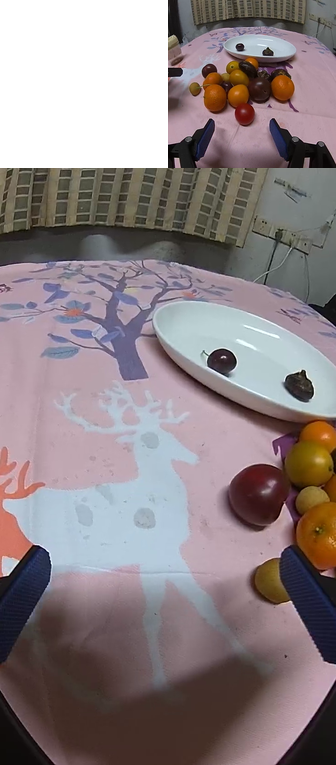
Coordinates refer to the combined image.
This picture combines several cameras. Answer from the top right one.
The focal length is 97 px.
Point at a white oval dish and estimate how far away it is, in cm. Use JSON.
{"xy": [286, 46], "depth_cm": 31.9}
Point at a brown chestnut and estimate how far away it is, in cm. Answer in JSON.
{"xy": [267, 52], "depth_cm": 26.5}
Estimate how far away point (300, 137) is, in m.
0.117
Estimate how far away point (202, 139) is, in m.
0.077
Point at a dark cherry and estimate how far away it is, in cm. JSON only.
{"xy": [239, 47], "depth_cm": 29.9}
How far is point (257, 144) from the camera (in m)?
0.119
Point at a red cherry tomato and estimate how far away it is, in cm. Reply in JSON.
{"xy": [244, 114], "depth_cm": 13.2}
